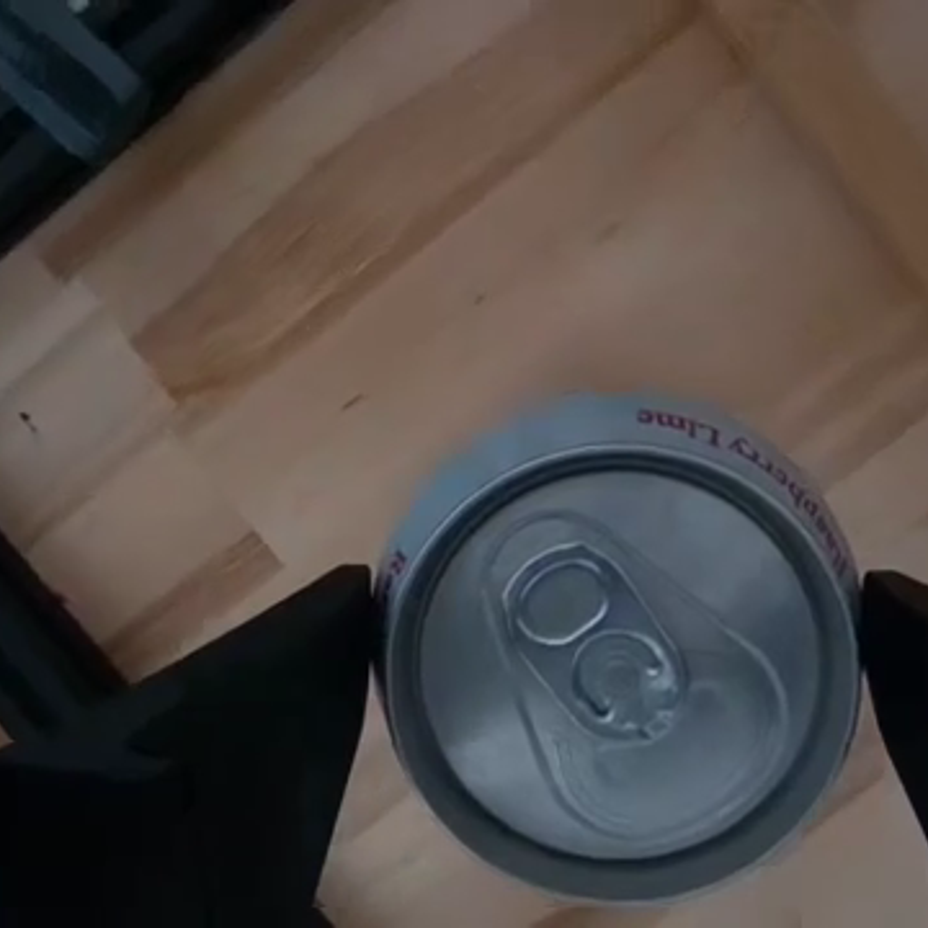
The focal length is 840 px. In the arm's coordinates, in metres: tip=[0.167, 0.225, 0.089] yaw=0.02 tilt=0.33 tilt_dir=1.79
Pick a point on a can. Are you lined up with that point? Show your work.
Can: pixel (619, 576)
Where the gripper would land: (636, 617)
Gap right in the image ≈ -0.002 m
Gap up in the image ≈ 0.008 m
Image right, in the arm's axes = (cos(yaw), sin(yaw)) = (cos(0.02), sin(0.02)) = (1.000, 0.020)
Image up, in the arm's axes = (-sin(yaw), cos(yaw)) = (-0.020, 1.000)
Move = gap right × image right + gap up × image up = -0.002 × (1.000, 0.020) + 0.008 × (-0.020, 1.000) = (-0.002, 0.008) m
Goal = tip + move = (0.167, 0.225) + (-0.002, 0.008) = (0.165, 0.233) m
Distance to move = √((-0.002)² + 0.008²) = 0.008 m
Lined up (within 0.02 m)? 0.008 < 0.02, so yes
